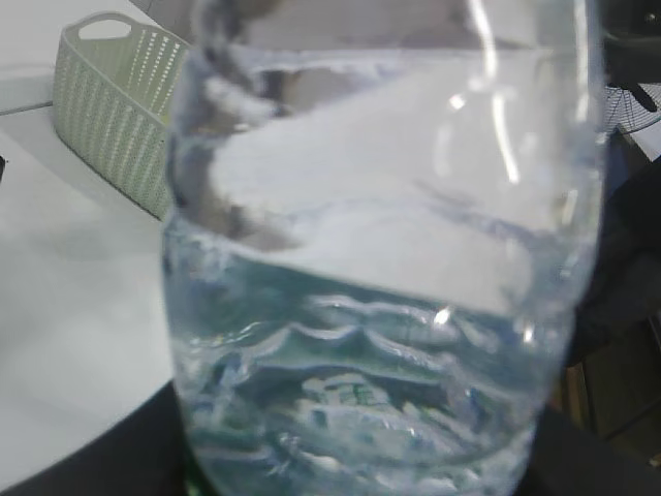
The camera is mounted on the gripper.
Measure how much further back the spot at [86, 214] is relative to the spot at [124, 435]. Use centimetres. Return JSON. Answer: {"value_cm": 33.9}
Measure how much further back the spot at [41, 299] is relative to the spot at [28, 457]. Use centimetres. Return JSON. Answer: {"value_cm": 7.0}
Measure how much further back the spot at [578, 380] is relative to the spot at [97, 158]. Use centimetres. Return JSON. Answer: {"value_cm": 139.2}
